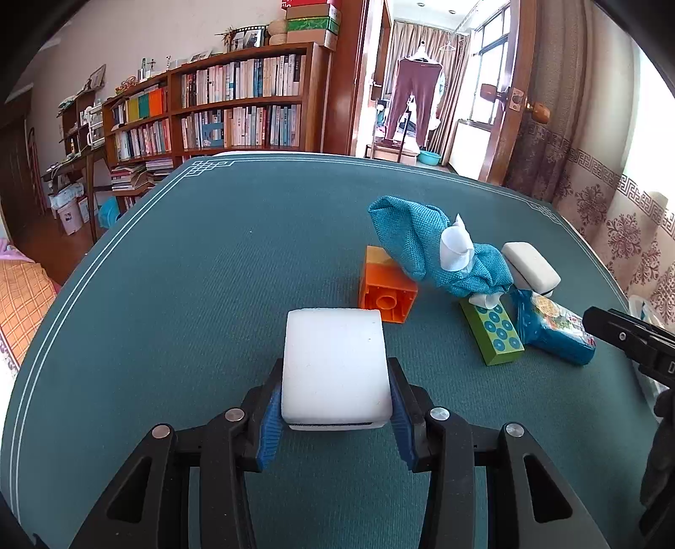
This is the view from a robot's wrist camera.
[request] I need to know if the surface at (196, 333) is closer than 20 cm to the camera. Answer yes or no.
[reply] Yes.
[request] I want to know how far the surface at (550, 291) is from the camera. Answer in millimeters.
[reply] About 188 mm.
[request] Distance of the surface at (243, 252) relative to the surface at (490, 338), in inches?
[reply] About 7.9 in.
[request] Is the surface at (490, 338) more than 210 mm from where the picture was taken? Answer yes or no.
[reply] No.
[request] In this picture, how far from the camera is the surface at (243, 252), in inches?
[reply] About 8.2 in.
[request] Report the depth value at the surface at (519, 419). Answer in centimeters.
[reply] About 12.3 cm.
